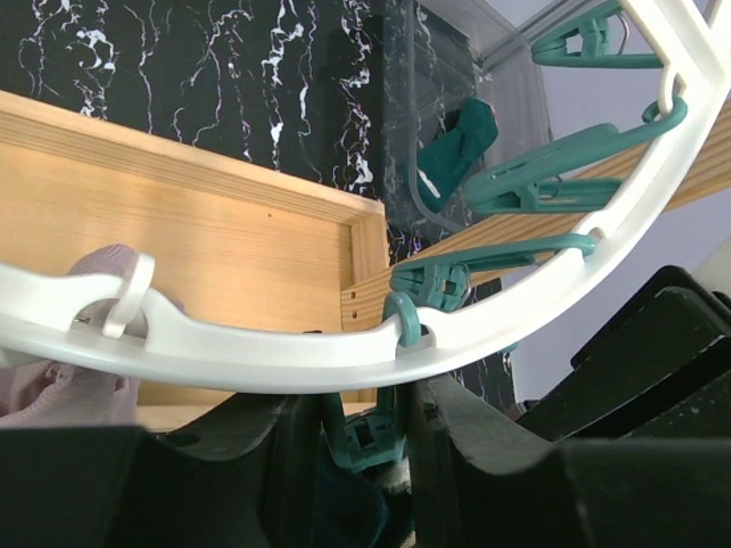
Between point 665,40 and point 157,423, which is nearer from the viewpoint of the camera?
point 665,40

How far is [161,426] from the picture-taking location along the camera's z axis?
0.370 m

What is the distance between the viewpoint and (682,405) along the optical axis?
136 millimetres

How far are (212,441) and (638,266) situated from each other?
68.2 cm

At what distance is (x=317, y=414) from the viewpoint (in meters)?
0.090

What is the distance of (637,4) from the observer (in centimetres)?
12.8

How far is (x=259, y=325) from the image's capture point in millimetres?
499

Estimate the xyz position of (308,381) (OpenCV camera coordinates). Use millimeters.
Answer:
(-11, 21, 103)

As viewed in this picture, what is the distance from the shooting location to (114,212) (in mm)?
442

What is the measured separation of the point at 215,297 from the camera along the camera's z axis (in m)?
0.480

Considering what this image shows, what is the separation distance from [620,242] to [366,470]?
9.3cm

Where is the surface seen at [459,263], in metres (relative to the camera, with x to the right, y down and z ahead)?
(0.025, -0.003, 0.140)

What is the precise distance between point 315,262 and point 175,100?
21.2cm

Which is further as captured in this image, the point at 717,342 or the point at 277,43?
the point at 277,43

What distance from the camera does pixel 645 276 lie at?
0.639 metres

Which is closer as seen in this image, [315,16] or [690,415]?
[690,415]

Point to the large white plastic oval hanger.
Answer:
[276,350]

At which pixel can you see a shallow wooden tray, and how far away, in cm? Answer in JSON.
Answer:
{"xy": [210, 230], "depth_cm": 49.5}

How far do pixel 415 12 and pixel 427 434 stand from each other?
0.874 meters
